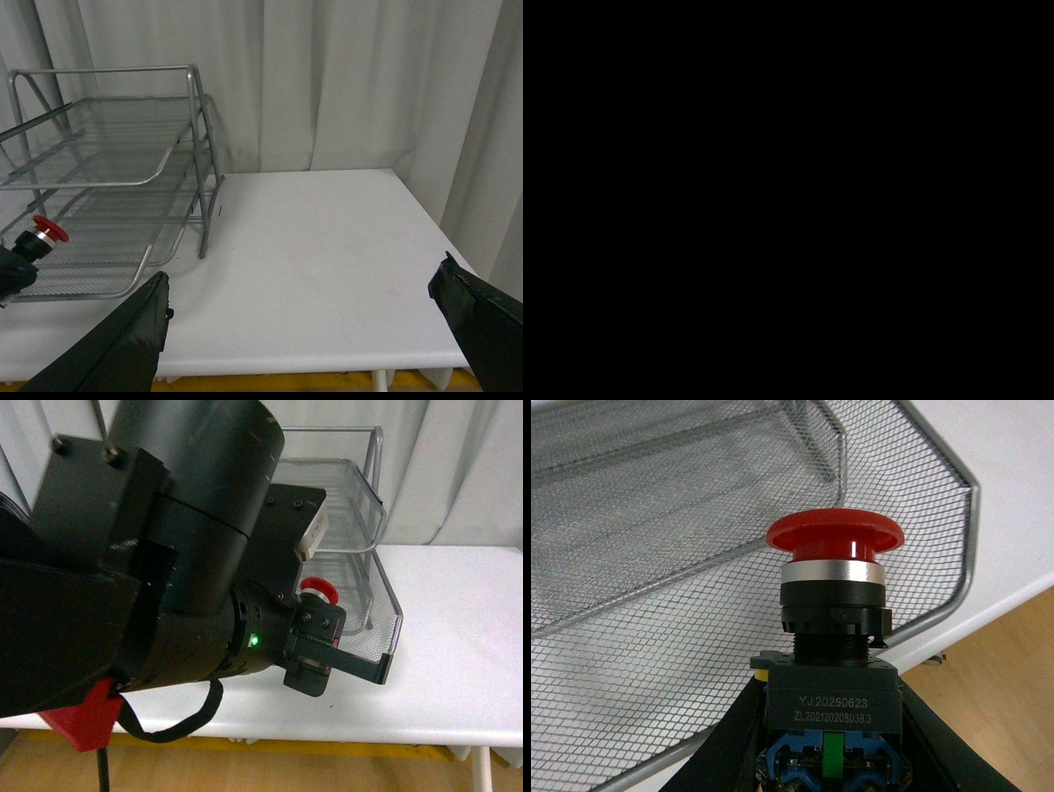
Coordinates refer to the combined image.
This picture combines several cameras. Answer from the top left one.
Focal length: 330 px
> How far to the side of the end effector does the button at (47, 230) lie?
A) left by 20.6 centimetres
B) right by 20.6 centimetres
A
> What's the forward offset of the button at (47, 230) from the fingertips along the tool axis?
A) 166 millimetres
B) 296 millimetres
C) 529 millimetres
A
